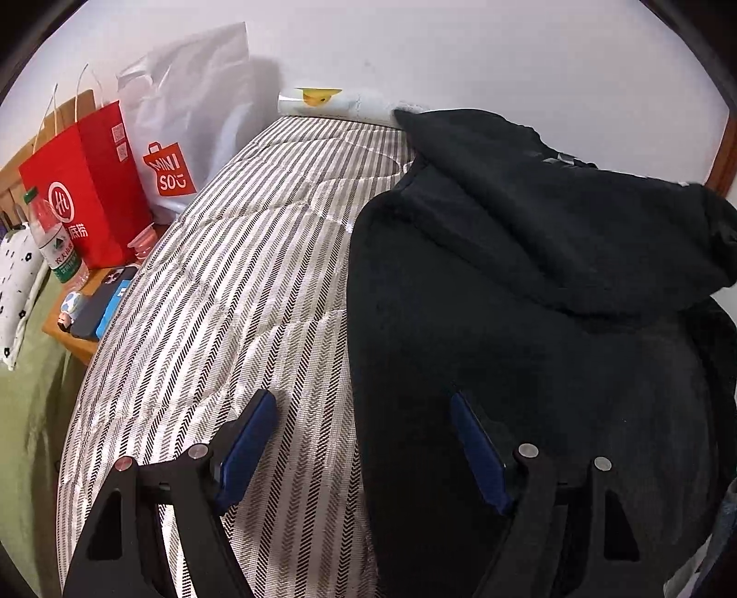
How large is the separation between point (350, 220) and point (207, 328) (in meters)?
0.121

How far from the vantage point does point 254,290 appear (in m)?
0.145

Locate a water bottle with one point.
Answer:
(55, 244)

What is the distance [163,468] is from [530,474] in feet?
0.354

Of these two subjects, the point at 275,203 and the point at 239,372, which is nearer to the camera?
the point at 239,372

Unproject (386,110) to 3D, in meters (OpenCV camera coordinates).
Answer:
(0.030, -0.282, 0.308)

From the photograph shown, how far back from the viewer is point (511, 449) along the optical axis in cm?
7.3

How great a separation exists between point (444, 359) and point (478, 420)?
0.043 m

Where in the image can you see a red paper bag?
(83,203)

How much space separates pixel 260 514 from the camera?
0.085m

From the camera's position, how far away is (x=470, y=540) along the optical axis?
83 mm

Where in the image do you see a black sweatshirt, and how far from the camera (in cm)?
(530,299), 15.8 cm

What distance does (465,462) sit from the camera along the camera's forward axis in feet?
0.337

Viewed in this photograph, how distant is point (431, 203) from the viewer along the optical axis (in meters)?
0.186

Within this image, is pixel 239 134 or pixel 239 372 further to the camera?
pixel 239 134

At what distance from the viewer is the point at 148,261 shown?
0.149 m

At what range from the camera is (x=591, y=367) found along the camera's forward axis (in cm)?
13.3

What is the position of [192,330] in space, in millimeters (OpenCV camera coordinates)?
(-88, 7, 125)

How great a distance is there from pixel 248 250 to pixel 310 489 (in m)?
0.137

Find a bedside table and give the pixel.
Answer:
(78, 350)

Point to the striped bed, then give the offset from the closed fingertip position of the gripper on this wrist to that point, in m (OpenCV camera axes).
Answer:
(240, 276), offset (-0.070, -0.058, 0.019)

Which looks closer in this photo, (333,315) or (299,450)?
(299,450)

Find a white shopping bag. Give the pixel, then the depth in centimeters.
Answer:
[184,129], 25.2 centimeters
